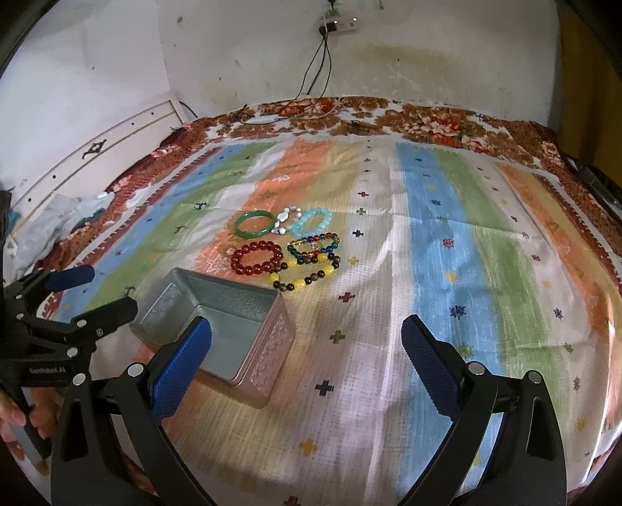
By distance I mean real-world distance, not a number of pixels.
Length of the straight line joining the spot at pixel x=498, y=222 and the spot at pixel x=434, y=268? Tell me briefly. I'd say 21.4 cm.
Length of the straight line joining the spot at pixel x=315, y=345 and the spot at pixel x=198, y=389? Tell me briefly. I'd say 13.2 cm.
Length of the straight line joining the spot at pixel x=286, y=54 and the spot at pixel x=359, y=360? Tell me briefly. I'd say 118.0 cm.
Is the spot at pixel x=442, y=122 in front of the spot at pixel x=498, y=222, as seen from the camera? no
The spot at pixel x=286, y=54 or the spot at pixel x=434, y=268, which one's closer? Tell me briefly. the spot at pixel x=434, y=268
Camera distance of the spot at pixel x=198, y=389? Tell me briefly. 19.7 cm from the camera.
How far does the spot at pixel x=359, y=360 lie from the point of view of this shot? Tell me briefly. It's 20.6 cm away.
